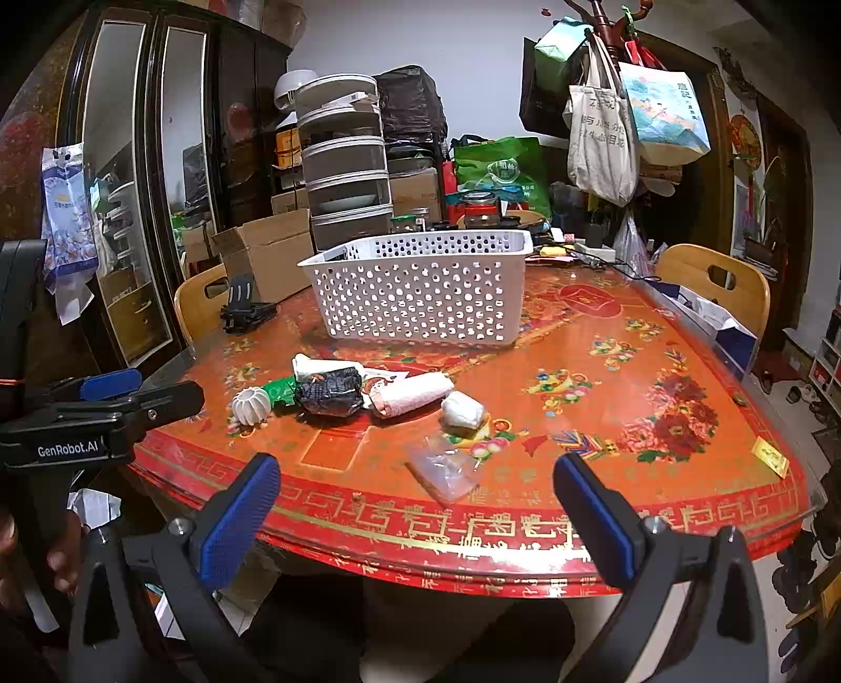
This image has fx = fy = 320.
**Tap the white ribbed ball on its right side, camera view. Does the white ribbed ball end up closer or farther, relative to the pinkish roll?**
farther

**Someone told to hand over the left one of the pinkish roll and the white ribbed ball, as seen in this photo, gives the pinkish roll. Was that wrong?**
yes

